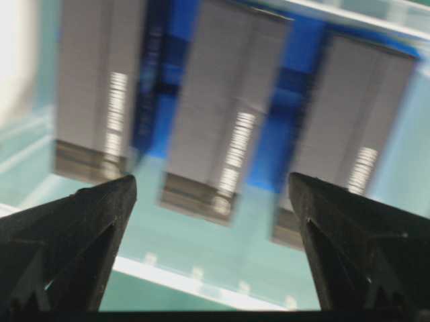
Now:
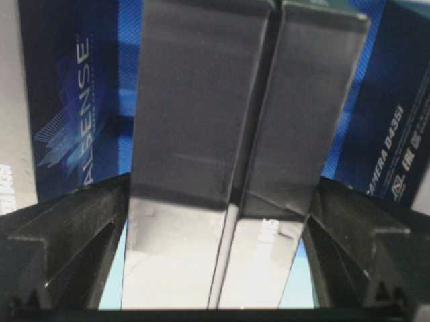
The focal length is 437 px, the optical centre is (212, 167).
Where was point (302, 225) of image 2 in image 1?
[261, 119]
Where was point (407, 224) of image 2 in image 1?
on the gripper
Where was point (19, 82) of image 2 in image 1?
[140, 34]
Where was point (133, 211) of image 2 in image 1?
[181, 105]
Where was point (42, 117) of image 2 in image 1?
[143, 55]
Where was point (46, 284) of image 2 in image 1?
on the gripper
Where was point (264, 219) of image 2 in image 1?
[243, 114]
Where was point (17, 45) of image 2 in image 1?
[144, 17]
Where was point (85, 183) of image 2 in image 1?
[145, 107]
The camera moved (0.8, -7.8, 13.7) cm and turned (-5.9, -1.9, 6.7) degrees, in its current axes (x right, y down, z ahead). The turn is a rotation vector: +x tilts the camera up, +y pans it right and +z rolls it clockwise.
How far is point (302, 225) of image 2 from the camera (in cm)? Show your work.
In image 1: (261, 119)
Lens distortion: small
With the camera's turn undone = (261, 119) rotated by (5.9, 1.9, -6.7) degrees = (268, 66)
Disparity in y = 66 - 225 = -159 px
Pixels from centre = 66 - 167 = -101 px
Depth = (focal length · move down - pixels from centre · move ahead) / disparity = (437 · (-7.8) - (-101) · 13.7) / (-159) = (-3408.6 - (-1383.7)) / (-159) = -2024.9 / (-159) = 12.7 cm
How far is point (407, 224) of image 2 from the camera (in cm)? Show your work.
In image 1: it moves with the camera, so can't triangulate
Depth by eye ≈ 9.8 cm
